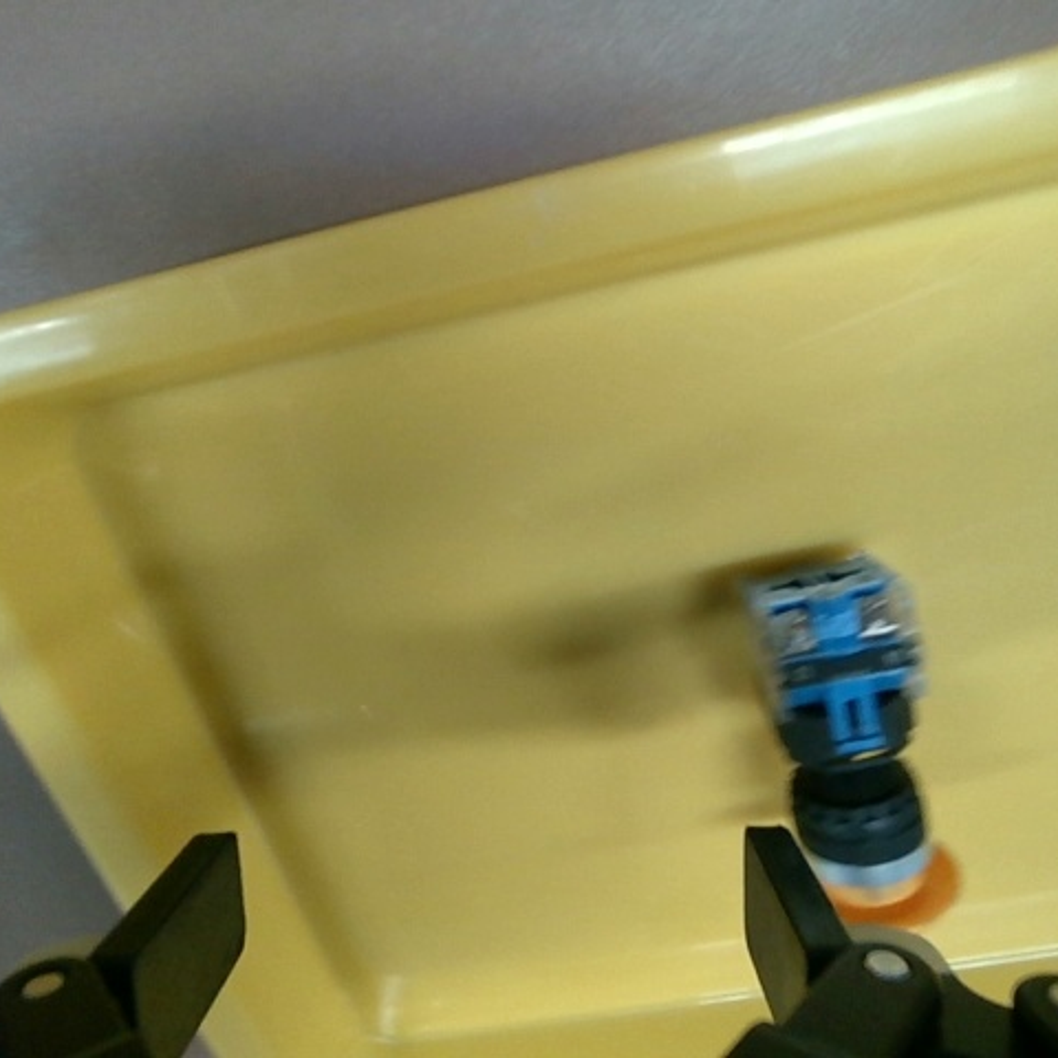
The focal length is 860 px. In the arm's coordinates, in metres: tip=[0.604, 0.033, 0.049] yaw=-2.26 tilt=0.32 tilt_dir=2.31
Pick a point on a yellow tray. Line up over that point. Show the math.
Yellow tray: pixel (327, 545)
Where the gripper would land: (513, 680)
Error right in the image: about -0.043 m
Error up in the image: about 0.037 m
Image right, in the arm's axes = (cos(yaw), sin(yaw)) = (cos(-2.26), sin(-2.26)) = (-0.636, -0.772)
Image up, in the arm's axes = (-sin(yaw), cos(yaw)) = (0.772, -0.636)
Move = error right * image right + error up * image up = -0.043 * (-0.636, -0.772) + 0.037 * (0.772, -0.636) = (0.056, 0.010) m
Goal = tip + move = (0.604, 0.033) + (0.056, 0.010) = (0.660, 0.043) m
Length of the move = sqrt(0.056^2 + 0.010^2) = 0.057 m
Lined up to begin with (within 0.02 m)? 0.057 >= 0.02, so no
